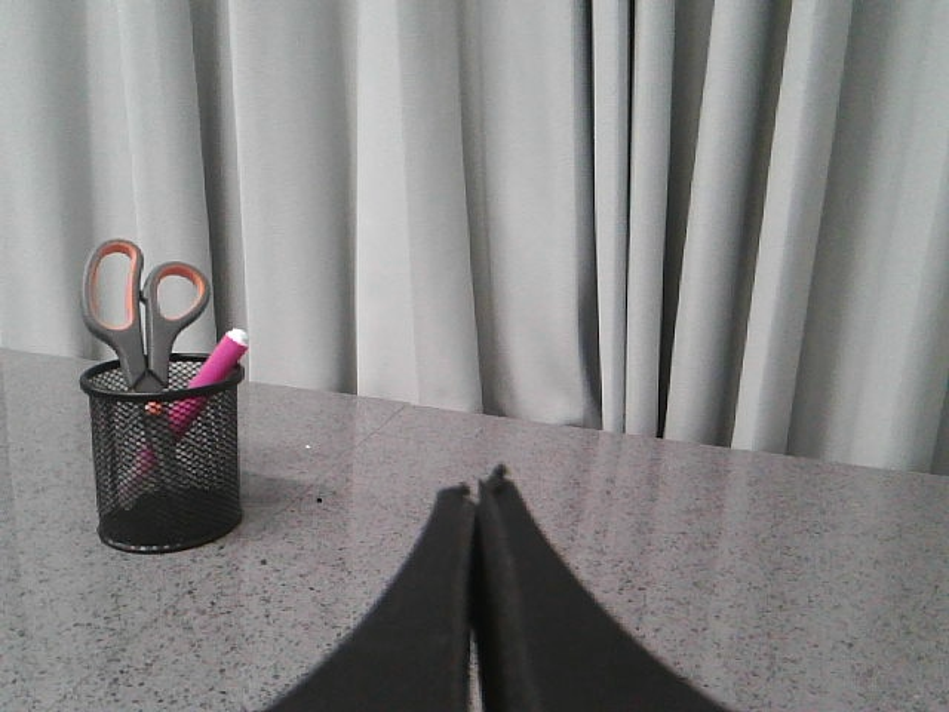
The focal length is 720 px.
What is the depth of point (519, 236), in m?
0.689
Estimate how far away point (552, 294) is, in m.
0.689
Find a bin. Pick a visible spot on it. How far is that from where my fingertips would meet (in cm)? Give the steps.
Where the fingertips would meet: pixel (484, 538), depth ~ 11.7 cm
Bin: pixel (160, 462), depth ~ 42.1 cm
Forward = object depth - fingertip depth = 42.1 - 11.7 = 30.4 cm
Right of the fingertips ~ -18.5 cm
Down from the fingertips ~ 3.8 cm
Straight-line distance = sqrt(forward**2 + right**2 + down**2) = sqrt(30.4**2 + (-18.5)**2 + 3.8**2) = 35.8 cm
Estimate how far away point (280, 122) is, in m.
0.684
